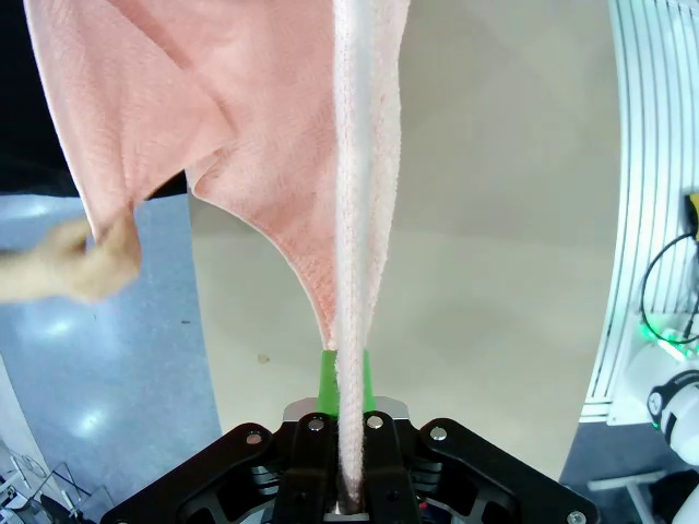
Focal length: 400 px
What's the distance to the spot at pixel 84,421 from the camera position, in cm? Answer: Roughly 211.1 centimeters.
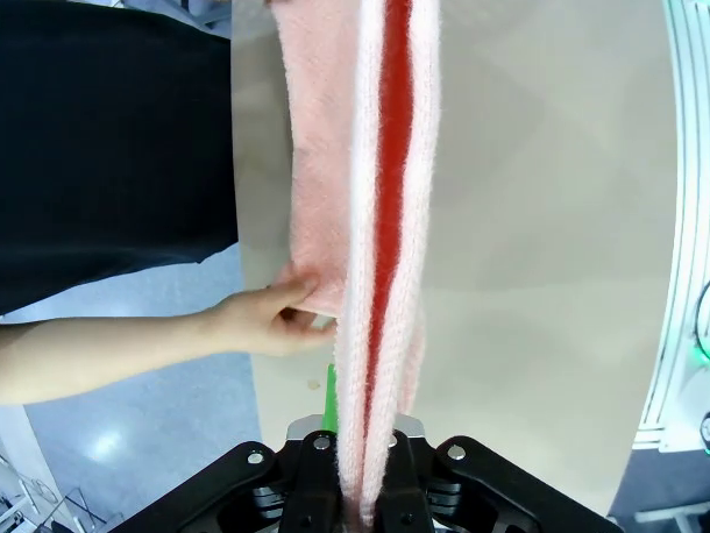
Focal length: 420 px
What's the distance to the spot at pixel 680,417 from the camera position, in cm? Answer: Roughly 58.9 centimeters.
